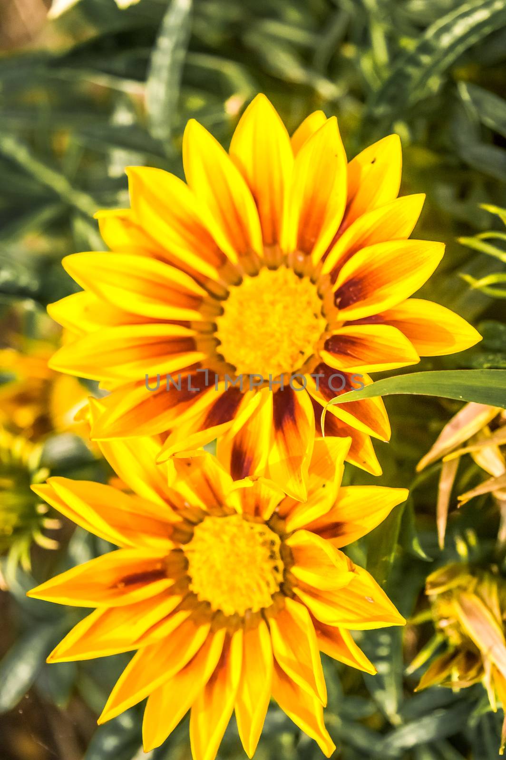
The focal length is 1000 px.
Question: How far from the camera would you say the gazania flower at pixel x=257, y=296 is? Round it.
Answer: Estimated at 20cm.

Question: What is the depth value of the yellow petal at pixel x=265, y=162? Round it.
Answer: 18cm.

Question: Is the yellow disc floret at pixel x=270, y=324 less than 10cm out from the lens? Return a boolean.
Answer: False

Question: For this image, determine the depth of the orange petal at pixel x=129, y=352. Round it.
Answer: I'd say 19cm.

